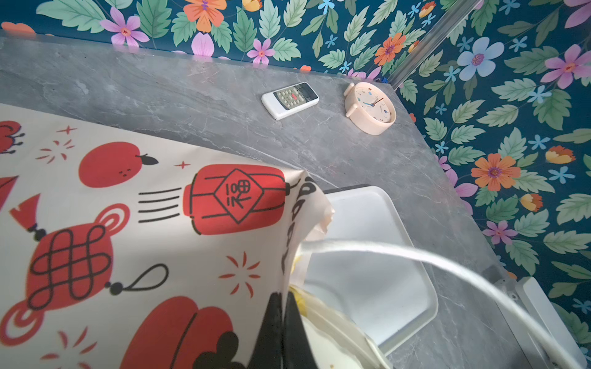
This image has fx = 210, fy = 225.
The remote located at 288,100 is roughly 56 millimeters across.
Measured from the camera, the farther of the white tray located at 380,288 and the remote located at 288,100 is the remote.
